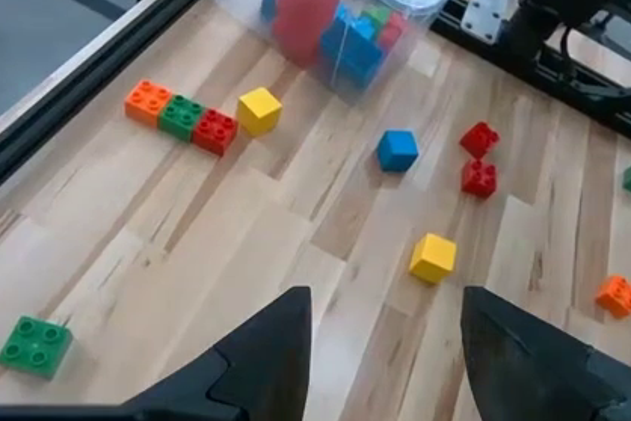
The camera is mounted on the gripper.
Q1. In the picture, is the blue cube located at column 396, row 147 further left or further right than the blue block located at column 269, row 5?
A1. Right

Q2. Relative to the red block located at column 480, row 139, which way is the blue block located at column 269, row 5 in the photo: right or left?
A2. Left

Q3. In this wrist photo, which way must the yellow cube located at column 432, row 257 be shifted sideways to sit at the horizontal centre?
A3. Left

